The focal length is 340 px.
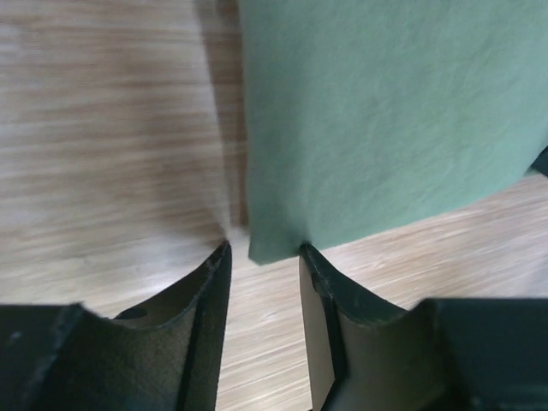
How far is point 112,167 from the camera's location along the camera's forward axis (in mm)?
111

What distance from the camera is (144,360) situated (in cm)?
5.1

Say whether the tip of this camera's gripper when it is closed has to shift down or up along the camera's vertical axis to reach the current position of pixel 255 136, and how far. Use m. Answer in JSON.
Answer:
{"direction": "up", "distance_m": 0.044}

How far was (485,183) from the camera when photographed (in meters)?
0.202

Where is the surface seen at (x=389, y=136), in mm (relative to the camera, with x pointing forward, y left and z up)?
(145, -49, 31)

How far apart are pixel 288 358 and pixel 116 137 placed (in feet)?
0.635

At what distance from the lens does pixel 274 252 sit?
6.21 inches

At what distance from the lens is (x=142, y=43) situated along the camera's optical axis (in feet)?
0.309

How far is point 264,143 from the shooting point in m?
0.124

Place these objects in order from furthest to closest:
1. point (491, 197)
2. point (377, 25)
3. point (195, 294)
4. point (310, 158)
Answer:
point (491, 197), point (310, 158), point (377, 25), point (195, 294)

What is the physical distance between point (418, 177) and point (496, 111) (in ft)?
0.168

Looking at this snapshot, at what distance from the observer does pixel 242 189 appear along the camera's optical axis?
0.138m

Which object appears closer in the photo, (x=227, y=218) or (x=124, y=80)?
(x=124, y=80)

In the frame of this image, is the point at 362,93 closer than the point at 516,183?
Yes

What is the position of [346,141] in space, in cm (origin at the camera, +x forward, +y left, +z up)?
(13.6, -2.9, 2.7)

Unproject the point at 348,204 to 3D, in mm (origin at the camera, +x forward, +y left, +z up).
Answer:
(157, -34, 2)

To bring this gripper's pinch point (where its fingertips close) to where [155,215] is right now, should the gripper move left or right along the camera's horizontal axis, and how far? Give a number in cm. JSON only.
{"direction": "left", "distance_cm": 4.2}

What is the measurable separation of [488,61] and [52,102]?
168 mm

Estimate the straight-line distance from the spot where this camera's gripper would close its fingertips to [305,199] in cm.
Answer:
2.7

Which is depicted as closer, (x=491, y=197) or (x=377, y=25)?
(x=377, y=25)

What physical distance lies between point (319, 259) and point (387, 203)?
0.068 meters

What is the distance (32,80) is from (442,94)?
0.150 metres

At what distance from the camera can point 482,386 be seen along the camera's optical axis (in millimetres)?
29

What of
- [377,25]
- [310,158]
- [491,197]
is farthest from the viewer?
[491,197]

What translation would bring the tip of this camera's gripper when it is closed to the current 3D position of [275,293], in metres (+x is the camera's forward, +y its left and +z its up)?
(0.038, -0.004, -0.029)

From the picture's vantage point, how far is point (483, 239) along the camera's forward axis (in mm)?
257

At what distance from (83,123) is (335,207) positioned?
0.105 metres
